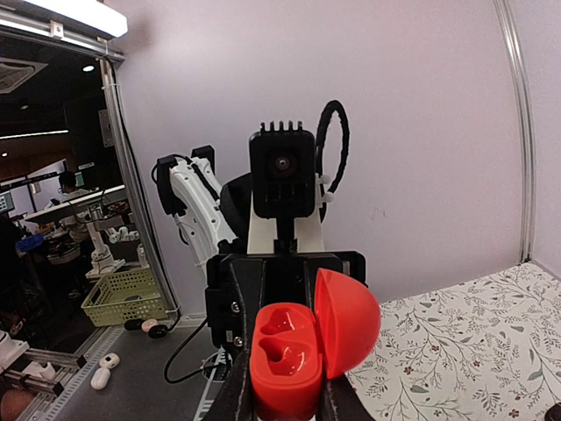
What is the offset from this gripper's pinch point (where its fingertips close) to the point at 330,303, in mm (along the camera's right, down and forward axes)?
(13, -25, -11)

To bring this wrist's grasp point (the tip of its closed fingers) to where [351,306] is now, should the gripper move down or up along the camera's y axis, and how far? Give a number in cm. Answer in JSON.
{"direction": "up", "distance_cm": 2.5}

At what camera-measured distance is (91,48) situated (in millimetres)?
491

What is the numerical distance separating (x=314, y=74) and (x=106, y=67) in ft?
1.655

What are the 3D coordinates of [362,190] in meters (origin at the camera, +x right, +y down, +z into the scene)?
(0.187, -0.042, 0.674)

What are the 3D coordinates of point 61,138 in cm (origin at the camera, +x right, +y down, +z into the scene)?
(-332.7, -107.2, 360.4)

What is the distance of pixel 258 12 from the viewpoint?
1.896 feet

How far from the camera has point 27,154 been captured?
3335mm

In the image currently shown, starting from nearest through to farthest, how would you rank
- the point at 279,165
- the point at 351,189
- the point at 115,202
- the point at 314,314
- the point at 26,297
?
the point at 314,314 < the point at 279,165 < the point at 351,189 < the point at 115,202 < the point at 26,297

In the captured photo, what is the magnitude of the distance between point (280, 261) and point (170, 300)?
0.694 m

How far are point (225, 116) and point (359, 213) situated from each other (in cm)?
38.2

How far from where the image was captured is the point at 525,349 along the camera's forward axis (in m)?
0.375

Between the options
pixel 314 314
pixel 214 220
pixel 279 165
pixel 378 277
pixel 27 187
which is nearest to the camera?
pixel 314 314

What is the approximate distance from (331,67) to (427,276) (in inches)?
22.57

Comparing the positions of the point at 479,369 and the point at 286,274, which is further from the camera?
the point at 479,369

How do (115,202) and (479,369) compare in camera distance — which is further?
(115,202)

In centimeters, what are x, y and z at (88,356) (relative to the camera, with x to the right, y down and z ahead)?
(-51.8, 39.7, 62.2)

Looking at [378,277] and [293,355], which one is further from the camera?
[378,277]

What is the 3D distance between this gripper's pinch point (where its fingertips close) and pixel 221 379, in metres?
0.524

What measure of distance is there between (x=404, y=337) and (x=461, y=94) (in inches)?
22.38

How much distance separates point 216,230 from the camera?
0.352m

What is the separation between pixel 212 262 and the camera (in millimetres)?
182

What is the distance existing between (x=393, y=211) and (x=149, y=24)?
754mm

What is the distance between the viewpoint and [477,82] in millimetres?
581

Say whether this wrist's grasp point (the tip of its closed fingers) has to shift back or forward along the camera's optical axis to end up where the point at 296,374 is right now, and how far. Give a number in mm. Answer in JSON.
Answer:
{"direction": "back", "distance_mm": 23}

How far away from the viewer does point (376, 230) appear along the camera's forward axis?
0.694m

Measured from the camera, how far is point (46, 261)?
8.990 feet
